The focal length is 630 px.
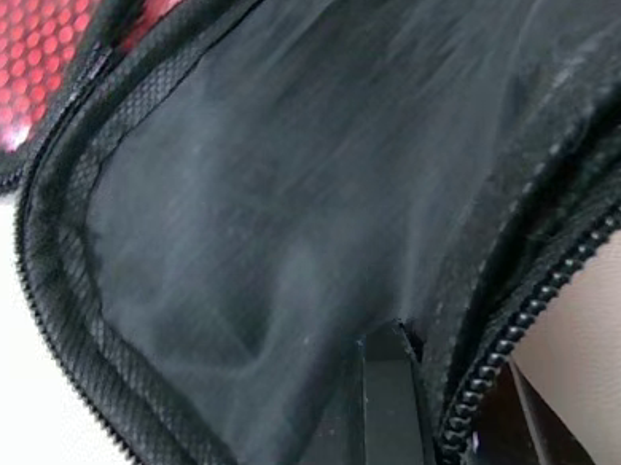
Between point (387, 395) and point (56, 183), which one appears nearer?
point (387, 395)

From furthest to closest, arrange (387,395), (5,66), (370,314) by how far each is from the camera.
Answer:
(5,66), (370,314), (387,395)

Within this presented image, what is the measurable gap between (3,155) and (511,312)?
0.366ft

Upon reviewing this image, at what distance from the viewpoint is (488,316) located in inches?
2.58

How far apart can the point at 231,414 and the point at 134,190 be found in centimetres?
4.9

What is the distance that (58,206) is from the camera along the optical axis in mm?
125

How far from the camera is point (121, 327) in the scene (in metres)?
0.112

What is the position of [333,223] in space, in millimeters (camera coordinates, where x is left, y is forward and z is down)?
(-4, 106, -1)

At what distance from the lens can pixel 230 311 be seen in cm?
10.7

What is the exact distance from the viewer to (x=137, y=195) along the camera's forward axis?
121 mm

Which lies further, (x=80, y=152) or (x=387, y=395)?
(x=80, y=152)

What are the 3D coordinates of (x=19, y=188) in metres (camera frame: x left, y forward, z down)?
(0.056, 0.127, -0.008)

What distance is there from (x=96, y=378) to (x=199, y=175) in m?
0.040

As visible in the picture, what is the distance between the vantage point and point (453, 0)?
11.2cm

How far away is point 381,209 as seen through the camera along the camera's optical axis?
0.104 metres

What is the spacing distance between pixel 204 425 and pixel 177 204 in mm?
41

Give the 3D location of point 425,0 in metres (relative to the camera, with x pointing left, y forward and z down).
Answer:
(-0.021, 0.114, -0.041)

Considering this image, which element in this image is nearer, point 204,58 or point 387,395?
point 387,395

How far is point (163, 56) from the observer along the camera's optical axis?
0.127 metres

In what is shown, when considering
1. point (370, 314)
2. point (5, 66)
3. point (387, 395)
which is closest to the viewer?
point (387, 395)

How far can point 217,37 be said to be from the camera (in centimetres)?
12.5

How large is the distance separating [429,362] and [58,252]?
80 millimetres
